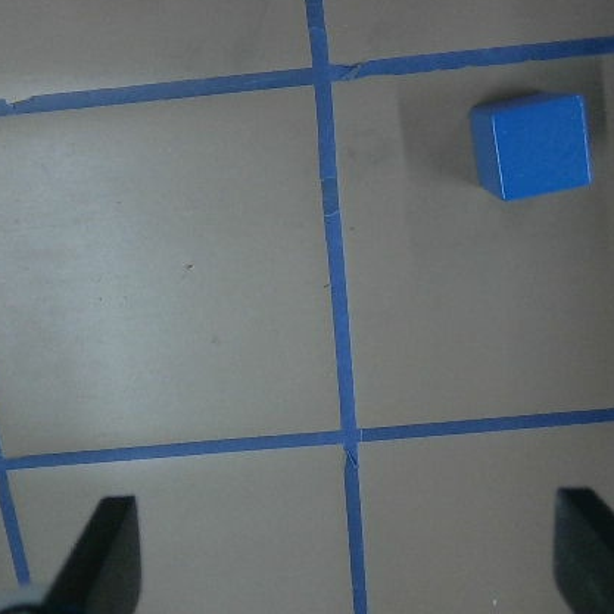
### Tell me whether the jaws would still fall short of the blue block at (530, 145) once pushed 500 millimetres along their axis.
nope

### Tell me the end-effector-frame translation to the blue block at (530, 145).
right: 115 millimetres, up: 96 millimetres, forward: 217 millimetres

